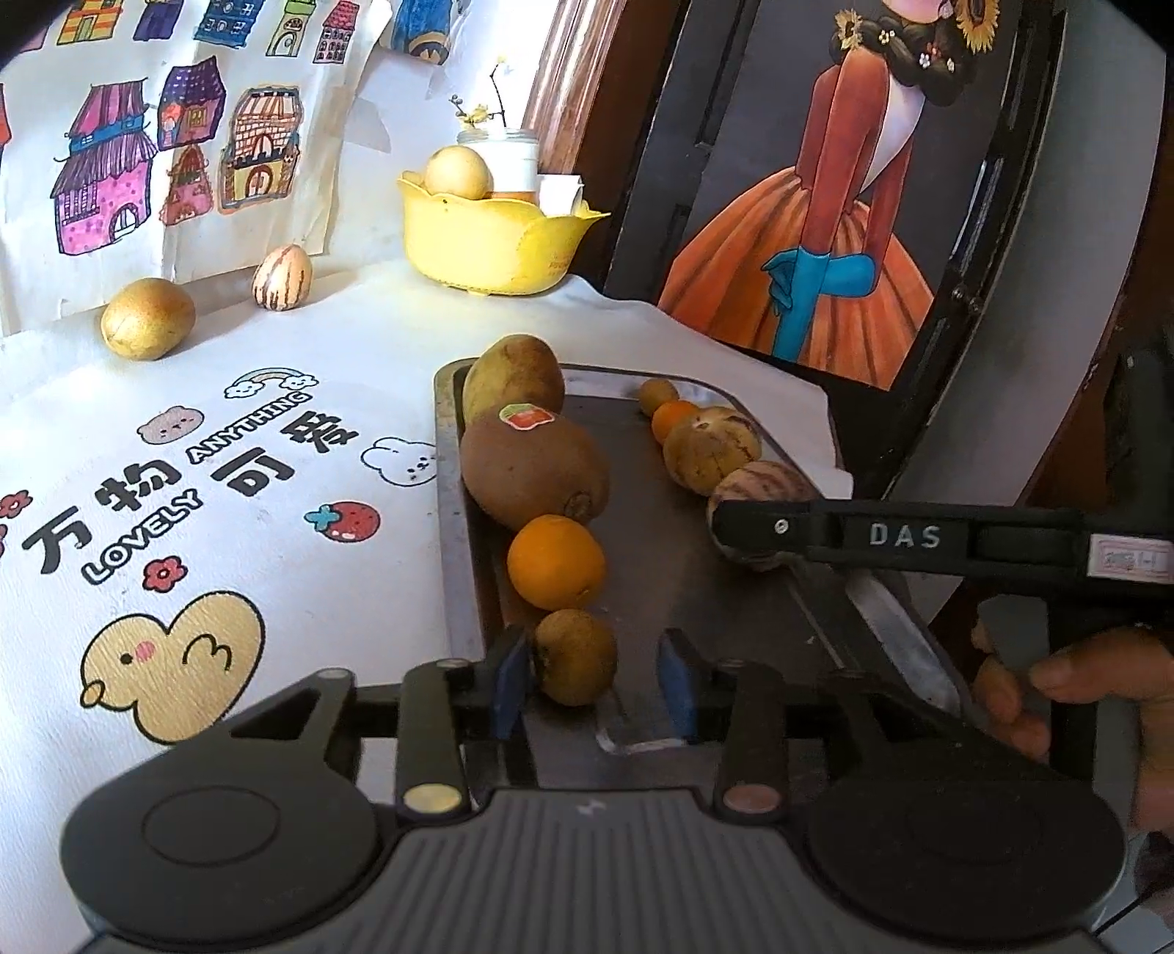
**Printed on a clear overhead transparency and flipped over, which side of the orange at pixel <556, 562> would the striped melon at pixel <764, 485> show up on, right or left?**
Left.

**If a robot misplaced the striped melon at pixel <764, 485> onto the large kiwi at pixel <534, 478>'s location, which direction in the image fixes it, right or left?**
Right.

